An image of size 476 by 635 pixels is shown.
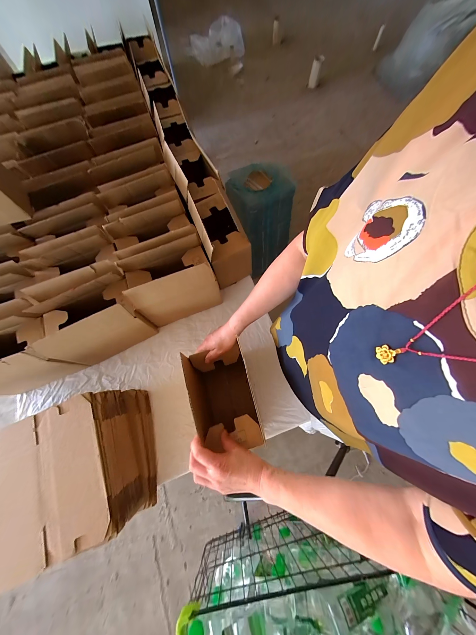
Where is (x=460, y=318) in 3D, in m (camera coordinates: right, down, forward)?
(0.154, 0.001, 0.144)

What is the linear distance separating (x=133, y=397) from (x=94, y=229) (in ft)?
1.605

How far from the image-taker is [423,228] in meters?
0.164

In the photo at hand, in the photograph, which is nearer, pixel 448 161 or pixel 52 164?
pixel 448 161

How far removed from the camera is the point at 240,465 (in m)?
0.362

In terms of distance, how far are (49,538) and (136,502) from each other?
0.487ft

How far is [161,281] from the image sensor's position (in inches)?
20.38

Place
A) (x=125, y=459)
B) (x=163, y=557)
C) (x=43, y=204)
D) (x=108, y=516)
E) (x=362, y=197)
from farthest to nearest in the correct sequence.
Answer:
(x=163, y=557) → (x=43, y=204) → (x=125, y=459) → (x=108, y=516) → (x=362, y=197)

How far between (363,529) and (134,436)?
52.7cm

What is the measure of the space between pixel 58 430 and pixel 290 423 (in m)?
0.569

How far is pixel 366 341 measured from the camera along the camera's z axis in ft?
0.712

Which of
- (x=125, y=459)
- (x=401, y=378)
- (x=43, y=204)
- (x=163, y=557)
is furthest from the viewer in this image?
(x=163, y=557)

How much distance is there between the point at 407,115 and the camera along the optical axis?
0.594ft

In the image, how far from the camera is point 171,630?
37.76 inches

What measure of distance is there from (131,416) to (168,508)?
962mm

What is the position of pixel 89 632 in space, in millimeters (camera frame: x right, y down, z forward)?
(-696, 1475, 980)

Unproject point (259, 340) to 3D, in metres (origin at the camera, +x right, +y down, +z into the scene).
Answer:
(0.069, 0.074, 0.671)

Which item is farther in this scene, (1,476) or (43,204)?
(43,204)

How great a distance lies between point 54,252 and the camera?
0.573 meters

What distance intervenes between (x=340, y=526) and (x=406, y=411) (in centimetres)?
20.5

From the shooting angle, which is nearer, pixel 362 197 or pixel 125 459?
pixel 362 197

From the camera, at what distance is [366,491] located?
0.943 feet

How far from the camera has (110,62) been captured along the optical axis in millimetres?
887
